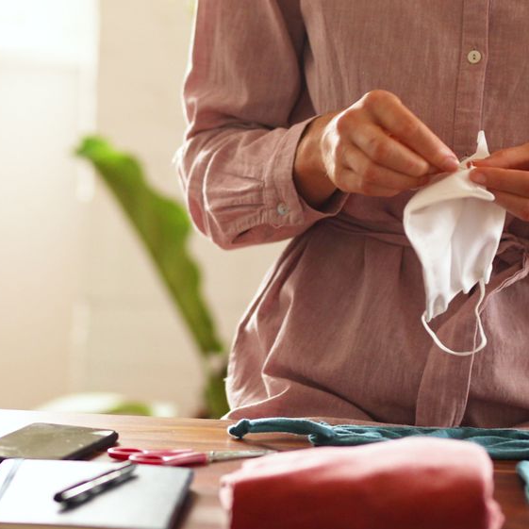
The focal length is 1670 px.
> Please, the length of the white face mask?
19 centimeters
> Guess how far the scissors is from the lens.
133 centimeters
